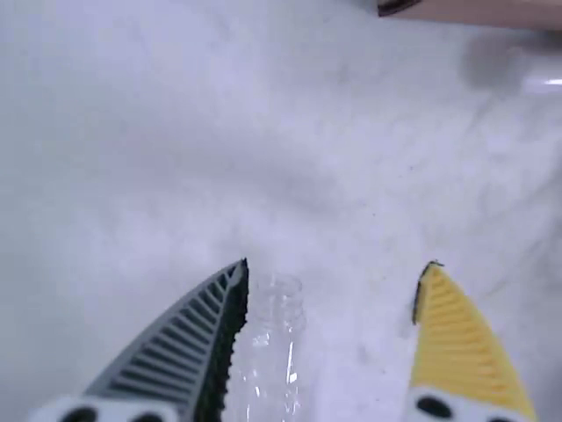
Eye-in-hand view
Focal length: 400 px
Check if the surface at (107, 333) is closer to camera than the surface at (117, 173). No.
Please determine whether the surface at (428, 331) is closer to the camera than the uncapped bottle near (277, 303). Yes.
What's the distance to the surface at (23, 104) from the camera position in inches? Digits only. 5.7
Is the surface at (116, 50) in excess of 10 inches from the lens? No.
